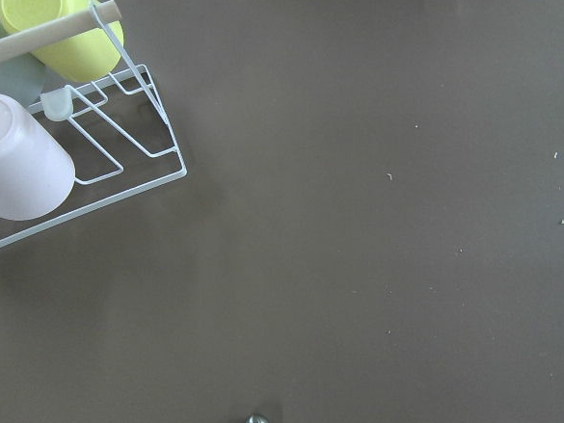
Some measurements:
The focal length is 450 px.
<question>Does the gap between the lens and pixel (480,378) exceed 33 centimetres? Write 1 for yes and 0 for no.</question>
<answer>1</answer>
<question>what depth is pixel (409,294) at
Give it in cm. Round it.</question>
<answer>About 43 centimetres</answer>
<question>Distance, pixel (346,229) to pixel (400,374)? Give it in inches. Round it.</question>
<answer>About 6 inches</answer>
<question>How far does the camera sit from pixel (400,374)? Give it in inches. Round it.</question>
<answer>About 16 inches</answer>
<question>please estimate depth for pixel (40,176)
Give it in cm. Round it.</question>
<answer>About 34 centimetres</answer>
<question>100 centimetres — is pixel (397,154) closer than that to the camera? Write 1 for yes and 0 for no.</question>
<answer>1</answer>
